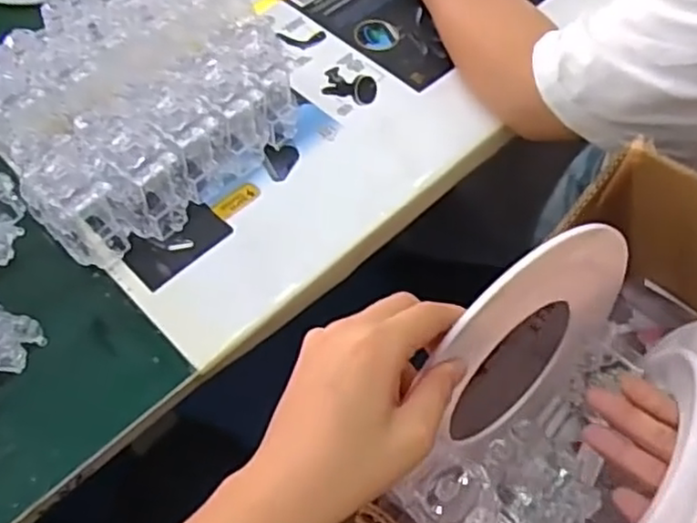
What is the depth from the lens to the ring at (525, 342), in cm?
38.3
